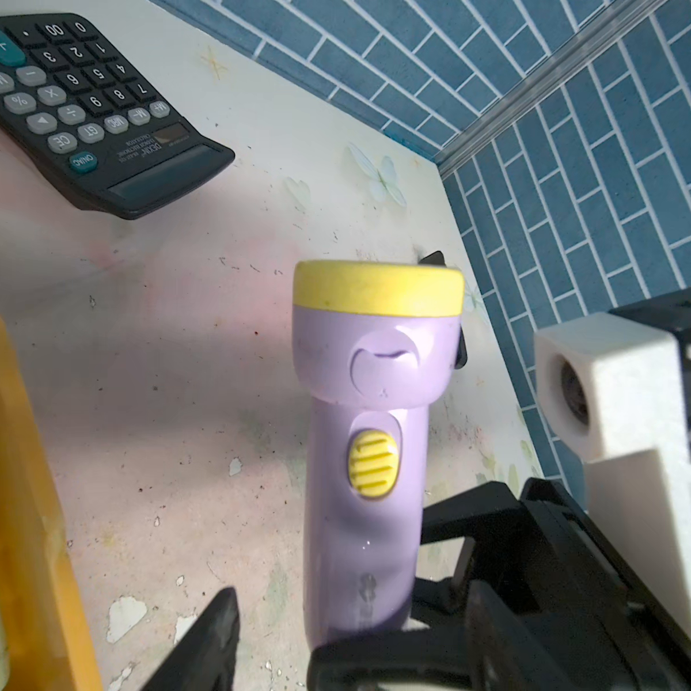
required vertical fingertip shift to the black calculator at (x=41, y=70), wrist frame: up 136 millimeters
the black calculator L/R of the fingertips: left
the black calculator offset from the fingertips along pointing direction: 233 millimeters
